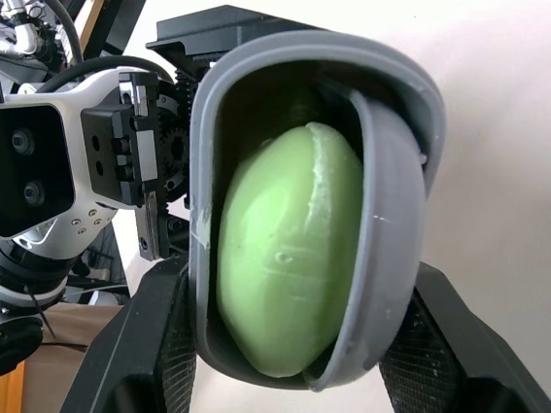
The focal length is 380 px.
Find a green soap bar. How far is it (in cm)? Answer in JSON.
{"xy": [289, 232], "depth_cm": 5.7}
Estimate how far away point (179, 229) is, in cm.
16.0
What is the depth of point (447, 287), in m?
0.070
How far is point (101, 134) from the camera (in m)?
0.149
